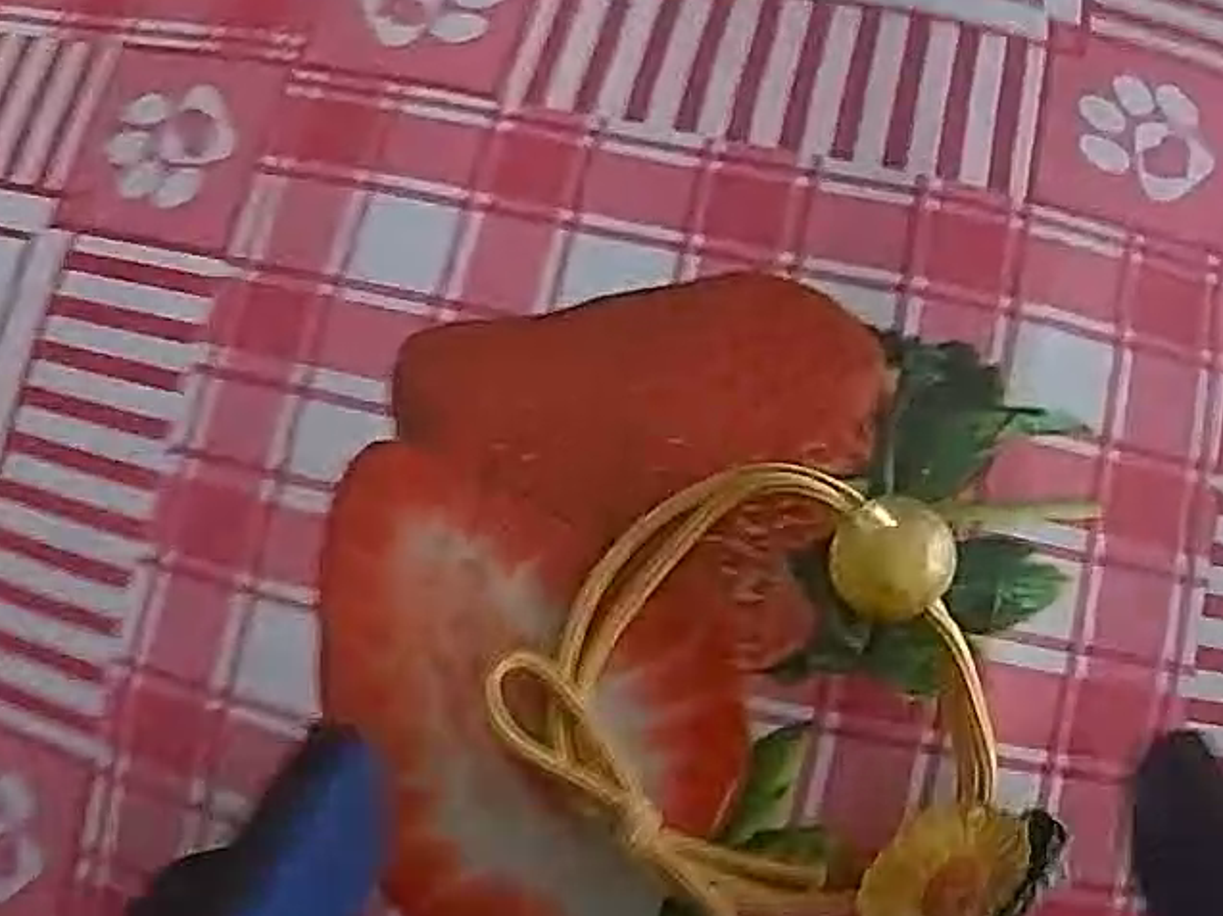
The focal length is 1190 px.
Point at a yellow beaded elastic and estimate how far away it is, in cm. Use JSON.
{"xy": [966, 861], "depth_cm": 11.2}
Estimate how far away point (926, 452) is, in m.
0.137
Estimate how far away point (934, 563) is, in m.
0.124
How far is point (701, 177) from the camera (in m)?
0.145
